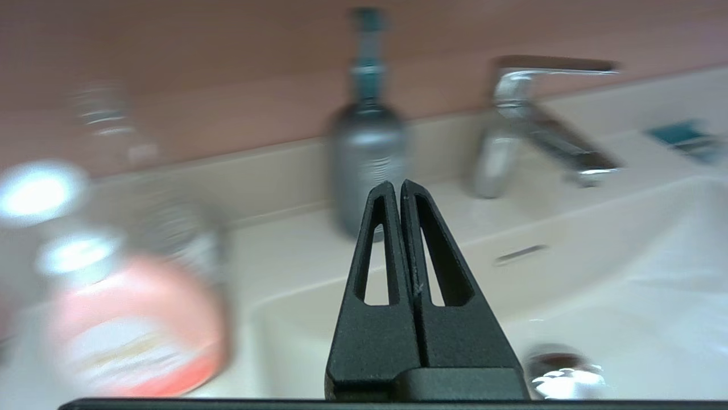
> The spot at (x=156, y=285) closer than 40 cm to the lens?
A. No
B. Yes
B
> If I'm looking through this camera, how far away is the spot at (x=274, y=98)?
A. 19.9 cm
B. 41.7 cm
B
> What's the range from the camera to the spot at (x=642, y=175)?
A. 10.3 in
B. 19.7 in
B
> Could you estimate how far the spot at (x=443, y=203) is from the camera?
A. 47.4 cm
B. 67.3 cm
A
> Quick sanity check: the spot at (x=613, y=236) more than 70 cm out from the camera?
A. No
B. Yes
A
